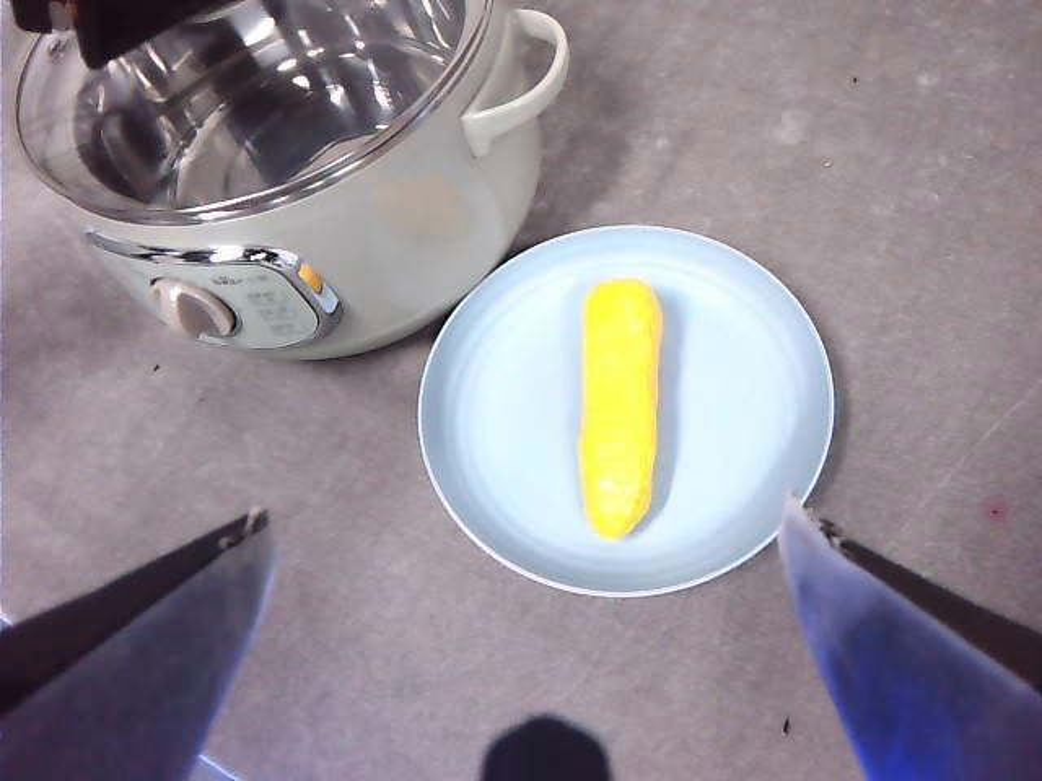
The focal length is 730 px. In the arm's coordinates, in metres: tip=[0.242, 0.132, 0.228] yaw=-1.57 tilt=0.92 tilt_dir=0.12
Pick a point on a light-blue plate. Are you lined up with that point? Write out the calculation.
Light-blue plate: pixel (743, 375)
Where the gripper would land if lowered straight down: (602, 705)
Offset right in the picture ≈ 0.078 m
Offset up in the picture ≈ 0.152 m
Picture right, in the arm's axes = (cos(yaw), sin(yaw)) = (cos(-1.57), sin(-1.57)) = (0.001, -1.000)
Picture up, in the arm's axes = (-sin(yaw), cos(yaw)) = (1.000, 0.001)
Move = offset right × picture right + offset up × picture up = 0.078 × (0.001, -1.000) + 0.152 × (1.000, 0.001) = (0.152, -0.078) m
Goal = tip + move = (0.242, 0.132) + (0.152, -0.078) = (0.394, 0.054) m
Length of the move = √(0.152² + (-0.078)²) = 0.171 m
Lined up (within 0.02 m)? 0.171 ≥ 0.02, so no
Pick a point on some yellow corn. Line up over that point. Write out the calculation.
Yellow corn: pixel (624, 313)
Where the gripper would land if lowered straight down: (602, 705)
Offset right in the picture ≈ 0.021 m
Offset up in the picture ≈ 0.170 m
Picture right, in the arm's axes = (cos(yaw), sin(yaw)) = (cos(-1.57), sin(-1.57)) = (0.001, -1.000)
Picture up, in the arm's axes = (-sin(yaw), cos(yaw)) = (1.000, 0.001)
Move = offset right × picture right + offset up × picture up = 0.021 × (0.001, -1.000) + 0.170 × (1.000, 0.001) = (0.170, -0.021) m
Goal = tip + move = (0.242, 0.132) + (0.170, -0.021) = (0.412, 0.111) m
Length of the move = √(0.170² + (-0.021)²) = 0.171 m
Lined up to begin with (within 0.02 m)? 0.171 ≥ 0.02, so no
